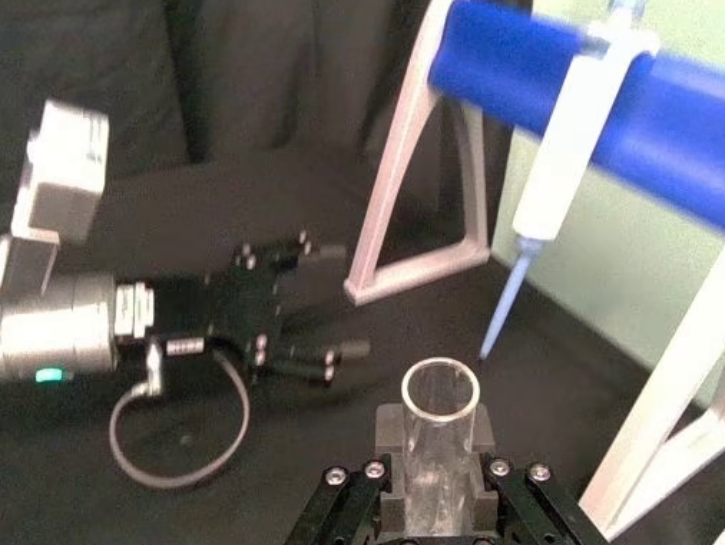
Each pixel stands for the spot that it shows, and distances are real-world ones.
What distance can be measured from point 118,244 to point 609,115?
0.500 m

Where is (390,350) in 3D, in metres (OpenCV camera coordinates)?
(0.025, 0.067, 0.489)

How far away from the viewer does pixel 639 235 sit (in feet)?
2.551

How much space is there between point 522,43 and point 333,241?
0.318 m

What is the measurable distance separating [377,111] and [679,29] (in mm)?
402

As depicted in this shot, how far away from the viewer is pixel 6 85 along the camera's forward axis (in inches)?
23.50

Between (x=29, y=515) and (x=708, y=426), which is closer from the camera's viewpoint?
(x=29, y=515)

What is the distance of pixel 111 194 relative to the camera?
684 millimetres

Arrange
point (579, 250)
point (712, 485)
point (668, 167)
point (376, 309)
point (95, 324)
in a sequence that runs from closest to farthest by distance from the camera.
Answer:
1. point (668, 167)
2. point (95, 324)
3. point (712, 485)
4. point (376, 309)
5. point (579, 250)

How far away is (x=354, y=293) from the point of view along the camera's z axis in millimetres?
534

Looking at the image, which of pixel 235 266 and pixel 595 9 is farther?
pixel 595 9

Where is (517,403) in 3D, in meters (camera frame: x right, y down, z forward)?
(0.123, 0.104, 0.446)

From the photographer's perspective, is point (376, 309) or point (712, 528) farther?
point (376, 309)

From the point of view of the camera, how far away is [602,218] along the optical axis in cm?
82.2

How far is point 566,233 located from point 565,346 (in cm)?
43.5

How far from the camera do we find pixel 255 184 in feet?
2.367

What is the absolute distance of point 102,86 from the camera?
25.21 inches

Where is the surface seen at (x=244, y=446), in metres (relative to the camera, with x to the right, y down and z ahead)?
(-0.083, 0.122, 0.406)

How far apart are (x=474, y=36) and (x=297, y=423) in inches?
12.24

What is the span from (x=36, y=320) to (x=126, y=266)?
10.91 inches

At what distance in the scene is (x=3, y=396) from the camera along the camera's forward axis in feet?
1.420

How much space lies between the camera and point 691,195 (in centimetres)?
27.9

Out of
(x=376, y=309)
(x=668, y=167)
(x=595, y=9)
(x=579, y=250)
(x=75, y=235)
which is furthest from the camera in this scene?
(x=579, y=250)
